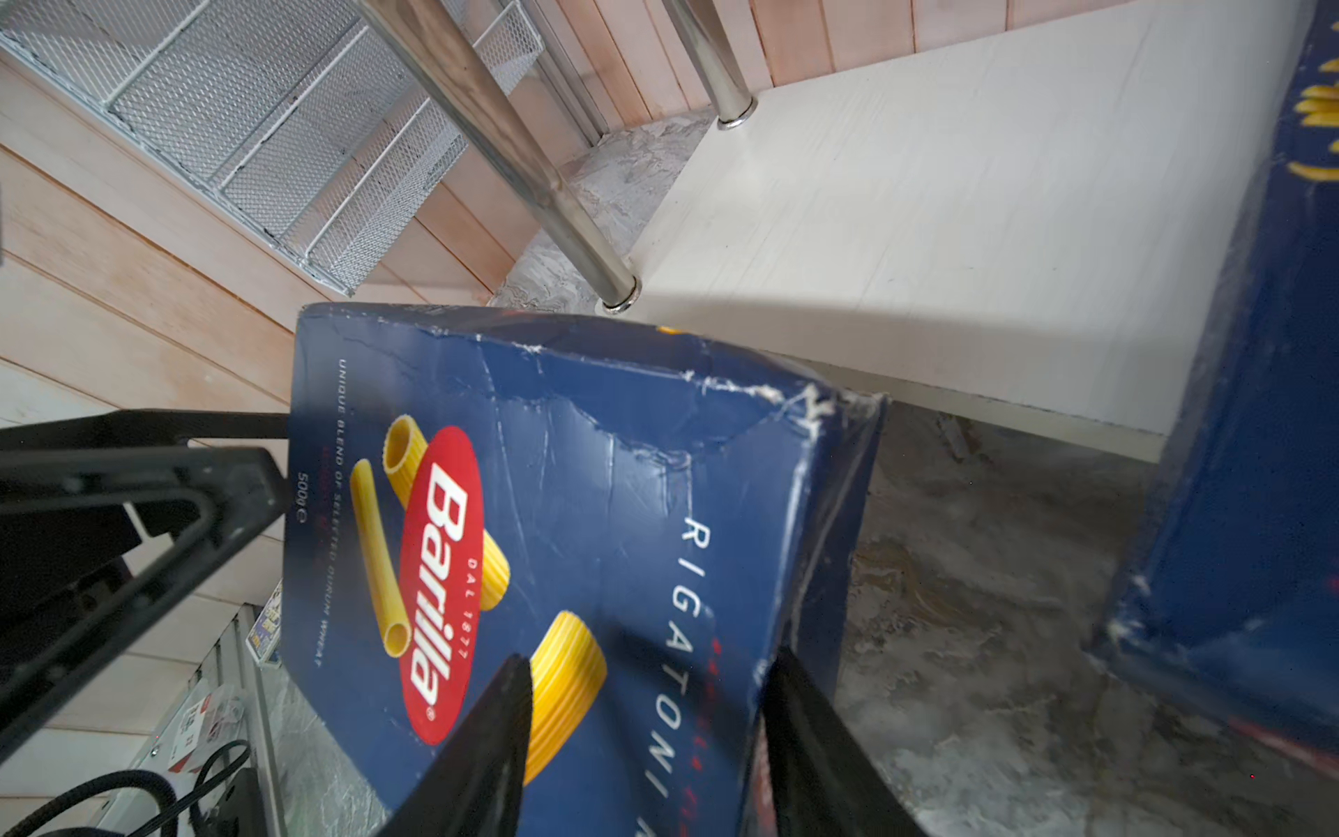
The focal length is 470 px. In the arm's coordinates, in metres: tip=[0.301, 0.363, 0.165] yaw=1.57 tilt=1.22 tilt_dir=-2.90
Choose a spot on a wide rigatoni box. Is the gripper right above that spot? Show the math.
Wide rigatoni box: at (579, 448)
Going straight down, the gripper lands at: (631, 677)
Offset right in the image ~ 0.004 m
Offset up in the image ~ 0.036 m
Image right, in the arm's axes = (cos(yaw), sin(yaw)) = (cos(1.57), sin(1.57)) = (0.001, 1.000)
Image up, in the arm's axes = (-sin(yaw), cos(yaw)) = (-1.000, 0.001)
Move = offset right * image right + offset up * image up = 0.004 * (0.001, 1.000) + 0.036 * (-1.000, 0.001) = (-0.036, 0.004) m
Goal = tip + move = (0.301, 0.363) + (-0.036, 0.004) = (0.265, 0.367) m
Length of the move = sqrt((-0.036)**2 + 0.004**2) = 0.036 m
Lined up (within 0.02 m)? 0.036 >= 0.02, so no
